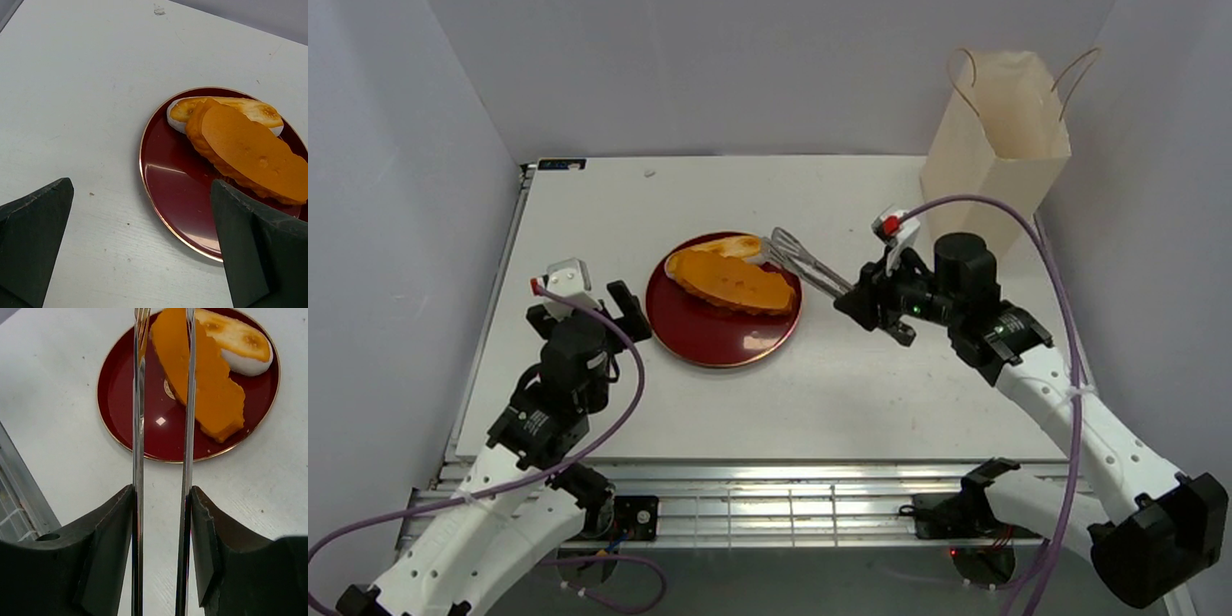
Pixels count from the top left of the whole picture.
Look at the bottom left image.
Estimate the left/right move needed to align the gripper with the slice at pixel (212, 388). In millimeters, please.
60 right
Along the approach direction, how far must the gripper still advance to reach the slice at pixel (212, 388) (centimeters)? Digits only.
22.8
